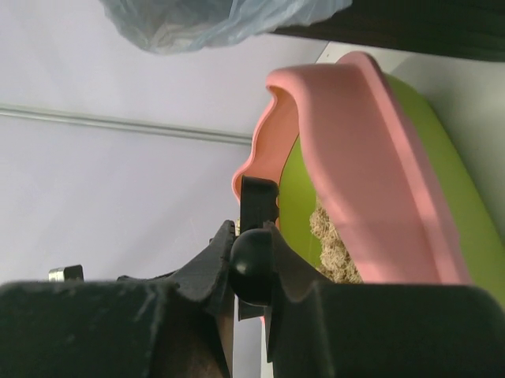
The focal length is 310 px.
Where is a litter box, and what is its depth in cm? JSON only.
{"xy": [348, 137], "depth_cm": 23.8}
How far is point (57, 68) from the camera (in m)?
0.678
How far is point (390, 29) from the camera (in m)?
0.174
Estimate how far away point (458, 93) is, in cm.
26.8
